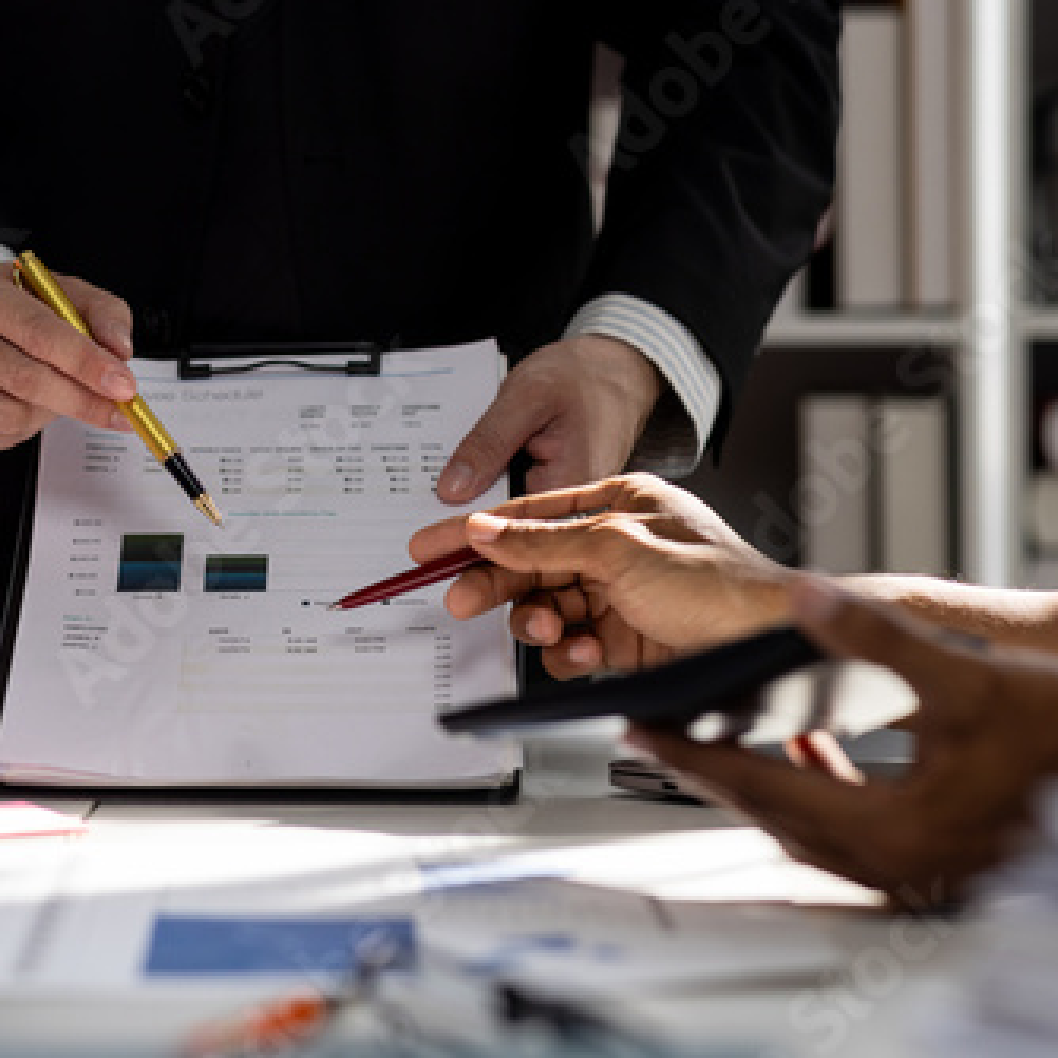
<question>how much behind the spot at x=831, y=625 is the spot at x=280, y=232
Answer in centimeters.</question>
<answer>44 cm</answer>
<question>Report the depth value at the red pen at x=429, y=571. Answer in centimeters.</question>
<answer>101 cm</answer>
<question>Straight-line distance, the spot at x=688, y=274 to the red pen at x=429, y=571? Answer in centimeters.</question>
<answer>22 cm</answer>
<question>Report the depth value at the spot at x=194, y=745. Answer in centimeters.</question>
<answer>101 cm</answer>
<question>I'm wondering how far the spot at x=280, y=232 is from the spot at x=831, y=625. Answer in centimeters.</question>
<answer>50 cm</answer>
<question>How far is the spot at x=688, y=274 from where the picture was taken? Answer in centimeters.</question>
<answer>114 cm</answer>
